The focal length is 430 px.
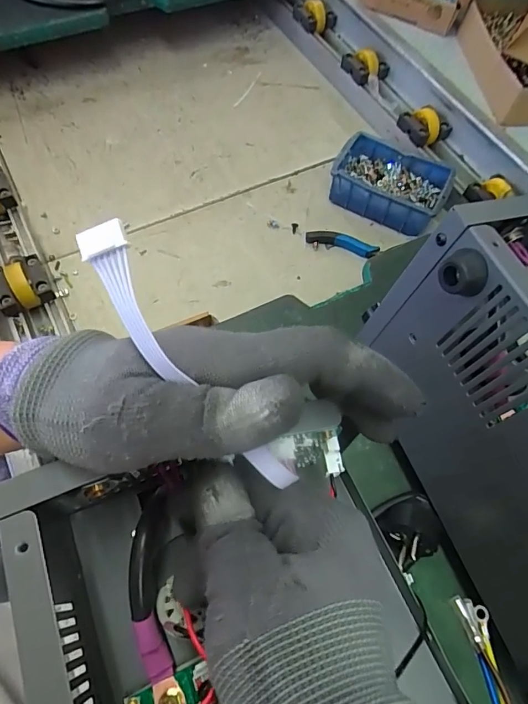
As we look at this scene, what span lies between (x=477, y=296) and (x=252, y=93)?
0.600m

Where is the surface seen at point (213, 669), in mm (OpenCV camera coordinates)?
(-16, 102, 139)

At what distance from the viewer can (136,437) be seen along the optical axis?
15.0 centimetres

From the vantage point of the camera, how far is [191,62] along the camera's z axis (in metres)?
0.712

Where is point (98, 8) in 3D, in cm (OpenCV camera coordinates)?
(-23.1, -48.0, 60.6)

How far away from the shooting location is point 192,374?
0.537ft

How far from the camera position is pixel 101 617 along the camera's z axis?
24.9 cm

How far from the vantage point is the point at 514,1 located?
2.014 feet

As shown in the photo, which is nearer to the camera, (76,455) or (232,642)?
(232,642)

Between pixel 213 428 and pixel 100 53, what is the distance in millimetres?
757

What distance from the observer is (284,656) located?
0.134 meters

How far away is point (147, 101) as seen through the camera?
665 millimetres

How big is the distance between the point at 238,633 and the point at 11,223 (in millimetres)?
539

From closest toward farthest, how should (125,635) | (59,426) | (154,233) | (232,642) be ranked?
(232,642), (59,426), (125,635), (154,233)

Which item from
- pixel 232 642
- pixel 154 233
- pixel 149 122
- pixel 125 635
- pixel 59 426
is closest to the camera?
pixel 232 642

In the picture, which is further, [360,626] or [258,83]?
[258,83]

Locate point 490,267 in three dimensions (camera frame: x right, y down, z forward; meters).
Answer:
(0.120, -0.045, 0.230)

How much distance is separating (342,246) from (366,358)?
41.3 cm

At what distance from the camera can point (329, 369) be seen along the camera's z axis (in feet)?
0.565

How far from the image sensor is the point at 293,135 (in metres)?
0.641

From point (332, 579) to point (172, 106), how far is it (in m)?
0.702

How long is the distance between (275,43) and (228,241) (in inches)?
16.65

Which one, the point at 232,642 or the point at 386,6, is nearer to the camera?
the point at 232,642
